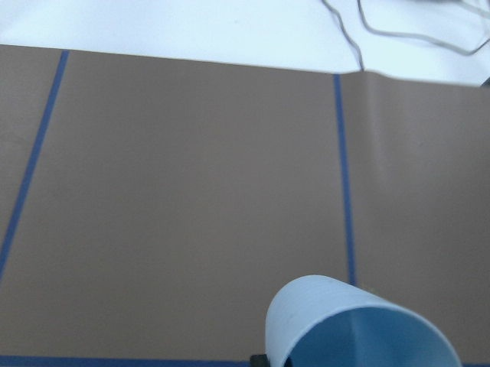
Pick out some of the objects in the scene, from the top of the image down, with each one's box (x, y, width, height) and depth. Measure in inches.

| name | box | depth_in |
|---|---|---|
| gray cable | [322, 0, 42, 70] | 30.6 |
| gray cable | [357, 0, 133, 57] | 30.9 |

